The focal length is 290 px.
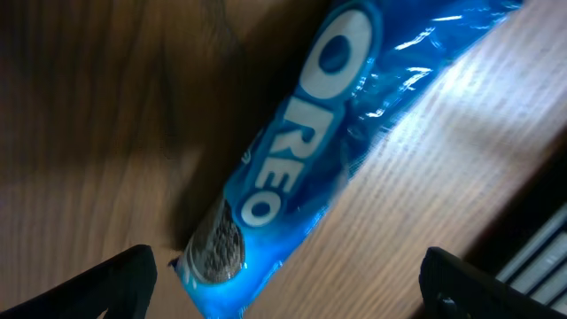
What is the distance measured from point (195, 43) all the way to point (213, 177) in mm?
65

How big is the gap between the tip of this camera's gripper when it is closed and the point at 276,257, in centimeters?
3.2

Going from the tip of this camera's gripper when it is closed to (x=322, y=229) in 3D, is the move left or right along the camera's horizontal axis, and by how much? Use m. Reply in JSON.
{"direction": "right", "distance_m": 0.022}

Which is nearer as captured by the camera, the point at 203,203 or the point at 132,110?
the point at 132,110

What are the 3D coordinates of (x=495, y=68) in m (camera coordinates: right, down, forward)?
(0.096, -0.042, 0.130)

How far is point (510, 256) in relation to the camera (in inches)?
6.31

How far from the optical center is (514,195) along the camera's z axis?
0.533ft

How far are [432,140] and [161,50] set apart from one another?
0.134m

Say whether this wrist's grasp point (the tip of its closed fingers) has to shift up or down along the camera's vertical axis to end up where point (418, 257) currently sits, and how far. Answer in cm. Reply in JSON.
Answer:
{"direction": "down", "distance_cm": 2.8}

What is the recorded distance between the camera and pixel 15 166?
14.1cm

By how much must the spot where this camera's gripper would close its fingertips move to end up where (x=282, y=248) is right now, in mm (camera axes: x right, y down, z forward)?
(-1, 4, 28)

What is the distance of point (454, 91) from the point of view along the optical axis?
134 millimetres

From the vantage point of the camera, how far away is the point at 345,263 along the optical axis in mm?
181

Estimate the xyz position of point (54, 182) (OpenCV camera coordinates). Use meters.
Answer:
(-0.119, 0.011, 0.146)

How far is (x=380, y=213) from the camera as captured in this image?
0.539ft

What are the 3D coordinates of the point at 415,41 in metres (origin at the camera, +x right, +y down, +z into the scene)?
(0.039, -0.035, 0.085)

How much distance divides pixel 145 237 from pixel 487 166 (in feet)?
0.635

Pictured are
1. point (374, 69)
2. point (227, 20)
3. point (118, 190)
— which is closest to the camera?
point (374, 69)

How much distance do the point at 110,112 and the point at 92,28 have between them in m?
0.035

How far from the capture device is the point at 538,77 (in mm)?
133

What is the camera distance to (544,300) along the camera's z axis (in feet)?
0.570

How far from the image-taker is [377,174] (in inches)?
5.99

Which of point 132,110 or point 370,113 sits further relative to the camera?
point 132,110

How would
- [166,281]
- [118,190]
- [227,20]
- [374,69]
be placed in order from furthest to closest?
[166,281] > [118,190] > [227,20] > [374,69]

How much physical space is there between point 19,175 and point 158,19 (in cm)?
10.8

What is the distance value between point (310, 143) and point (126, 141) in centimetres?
9.3

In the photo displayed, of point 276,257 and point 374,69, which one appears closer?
point 374,69
